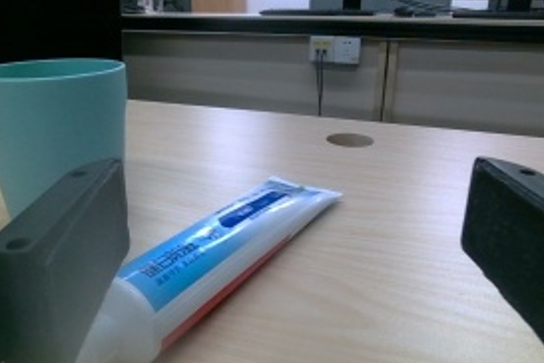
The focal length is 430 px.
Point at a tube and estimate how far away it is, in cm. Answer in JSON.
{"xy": [170, 288], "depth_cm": 17.0}
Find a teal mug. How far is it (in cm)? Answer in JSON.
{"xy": [48, 102], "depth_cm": 22.2}
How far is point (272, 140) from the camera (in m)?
0.456
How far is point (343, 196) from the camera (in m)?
0.325
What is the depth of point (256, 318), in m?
0.198
